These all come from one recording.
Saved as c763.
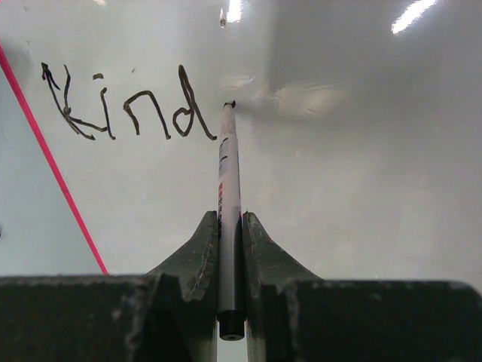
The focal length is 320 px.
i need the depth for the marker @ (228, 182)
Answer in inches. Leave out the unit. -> 5.9
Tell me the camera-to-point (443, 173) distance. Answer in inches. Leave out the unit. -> 8.2
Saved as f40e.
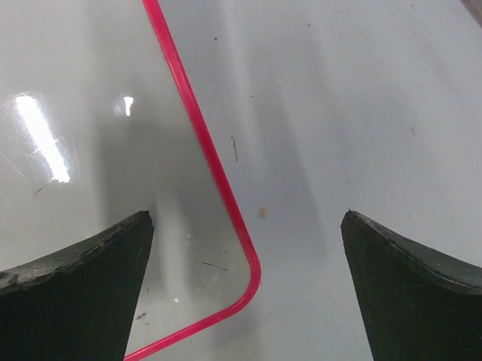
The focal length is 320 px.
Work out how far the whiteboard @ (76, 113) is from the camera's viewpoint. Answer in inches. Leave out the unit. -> 11.4
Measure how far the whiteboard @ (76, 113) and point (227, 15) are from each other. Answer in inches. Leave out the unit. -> 7.1
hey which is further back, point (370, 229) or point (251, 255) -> point (251, 255)
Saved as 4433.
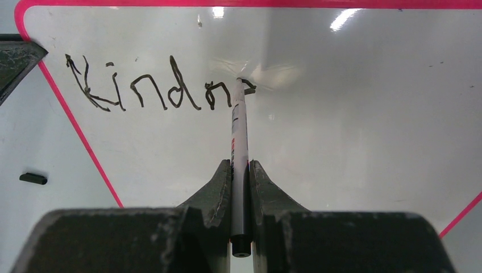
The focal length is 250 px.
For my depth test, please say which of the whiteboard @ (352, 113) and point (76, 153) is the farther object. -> point (76, 153)
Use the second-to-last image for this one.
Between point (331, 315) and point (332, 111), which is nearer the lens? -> point (331, 315)
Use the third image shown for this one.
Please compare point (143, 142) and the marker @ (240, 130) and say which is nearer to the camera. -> marker @ (240, 130)
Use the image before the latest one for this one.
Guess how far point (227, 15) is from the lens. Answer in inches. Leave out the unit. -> 13.4
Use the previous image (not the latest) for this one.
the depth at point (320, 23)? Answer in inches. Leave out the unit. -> 12.6
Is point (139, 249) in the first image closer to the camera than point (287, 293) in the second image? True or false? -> false
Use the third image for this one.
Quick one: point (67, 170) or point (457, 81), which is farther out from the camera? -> point (67, 170)
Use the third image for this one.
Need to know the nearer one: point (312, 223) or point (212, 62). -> point (312, 223)
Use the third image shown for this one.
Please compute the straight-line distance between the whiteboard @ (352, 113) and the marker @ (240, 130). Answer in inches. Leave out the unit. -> 4.1
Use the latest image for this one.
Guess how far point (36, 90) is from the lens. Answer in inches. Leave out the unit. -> 16.8
